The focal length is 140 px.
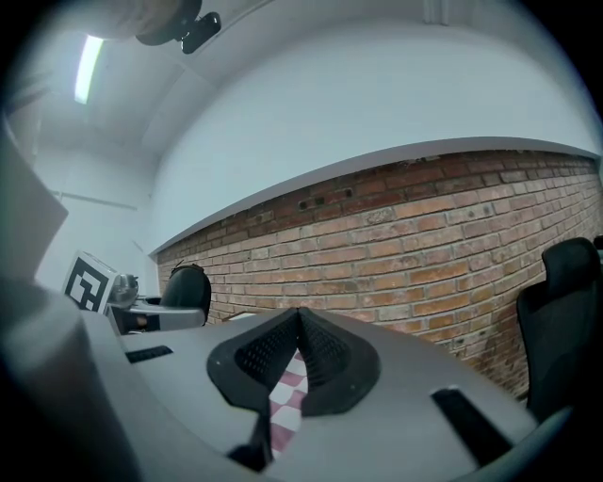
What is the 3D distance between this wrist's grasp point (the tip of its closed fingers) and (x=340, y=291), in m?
0.450

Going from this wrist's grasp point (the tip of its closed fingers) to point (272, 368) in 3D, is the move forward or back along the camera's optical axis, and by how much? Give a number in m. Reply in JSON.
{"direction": "back", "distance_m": 0.035}

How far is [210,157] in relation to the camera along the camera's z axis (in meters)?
0.729

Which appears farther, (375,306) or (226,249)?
(226,249)

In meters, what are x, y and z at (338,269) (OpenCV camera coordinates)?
(0.135, 0.110, 0.519)

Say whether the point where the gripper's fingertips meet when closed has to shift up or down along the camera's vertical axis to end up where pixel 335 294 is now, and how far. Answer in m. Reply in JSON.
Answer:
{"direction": "down", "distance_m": 0.152}

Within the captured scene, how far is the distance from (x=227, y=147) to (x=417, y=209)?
0.950m

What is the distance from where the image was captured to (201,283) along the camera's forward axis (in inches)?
7.21

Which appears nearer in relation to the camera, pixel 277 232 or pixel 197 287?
pixel 197 287

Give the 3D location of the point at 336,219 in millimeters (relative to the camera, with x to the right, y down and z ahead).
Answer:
(131, -79, 536)

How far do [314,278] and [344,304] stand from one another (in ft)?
0.505

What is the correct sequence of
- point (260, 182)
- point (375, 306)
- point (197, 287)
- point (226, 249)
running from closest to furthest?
point (197, 287) < point (375, 306) < point (260, 182) < point (226, 249)

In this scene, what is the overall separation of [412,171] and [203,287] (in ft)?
2.259

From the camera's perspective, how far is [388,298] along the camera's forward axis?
43.5cm

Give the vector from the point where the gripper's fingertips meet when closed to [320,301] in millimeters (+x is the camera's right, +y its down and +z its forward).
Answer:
(78, 190, 429)

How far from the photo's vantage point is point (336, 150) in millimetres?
410

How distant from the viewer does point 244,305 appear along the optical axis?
0.704 m

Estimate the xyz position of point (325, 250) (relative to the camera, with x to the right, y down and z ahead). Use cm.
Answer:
(8.8, 4.1, 54.8)

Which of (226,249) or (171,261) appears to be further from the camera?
(171,261)

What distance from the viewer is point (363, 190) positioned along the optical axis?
1.641 feet

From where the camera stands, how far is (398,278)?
42.9 centimetres

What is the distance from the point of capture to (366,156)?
0.388 metres

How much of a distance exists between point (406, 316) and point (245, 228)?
2.699ft

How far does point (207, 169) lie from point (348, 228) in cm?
86.6

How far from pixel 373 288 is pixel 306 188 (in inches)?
18.89

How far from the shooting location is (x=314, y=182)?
20.57 inches

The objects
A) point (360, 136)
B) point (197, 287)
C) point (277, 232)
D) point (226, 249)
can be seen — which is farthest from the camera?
point (226, 249)
